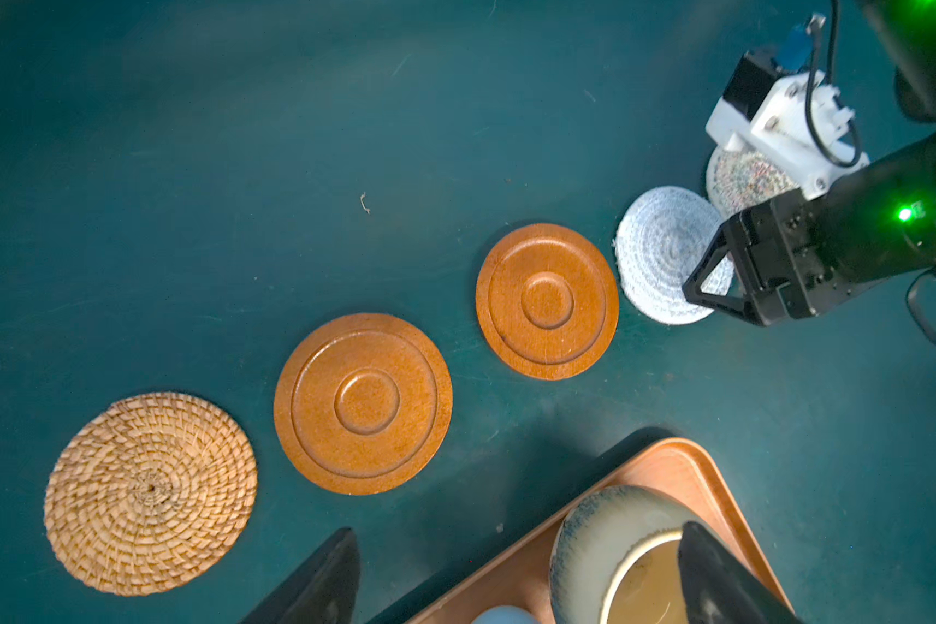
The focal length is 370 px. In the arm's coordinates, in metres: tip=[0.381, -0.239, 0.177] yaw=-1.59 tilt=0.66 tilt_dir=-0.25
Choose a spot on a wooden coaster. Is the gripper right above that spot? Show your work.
Wooden coaster: pixel (362, 404)
Where the gripper would land: (472, 452)
Offset right in the image ≈ -0.072 m
Offset up in the image ≈ 0.031 m
Image right, in the arm's axes = (cos(yaw), sin(yaw)) = (cos(-1.59), sin(-1.59)) = (-0.019, -1.000)
Image up, in the arm's axes = (-sin(yaw), cos(yaw)) = (1.000, -0.019)
Move = offset right * image right + offset up * image up = -0.072 * (-0.019, -1.000) + 0.031 * (1.000, -0.019) = (0.032, 0.071) m
New position = tip + move = (0.381, -0.239) + (0.032, 0.071) = (0.413, -0.168) m
Distance to move = sqrt(0.032^2 + 0.071^2) = 0.078 m
Lined up (within 0.02 m)? 0.078 >= 0.02, so no
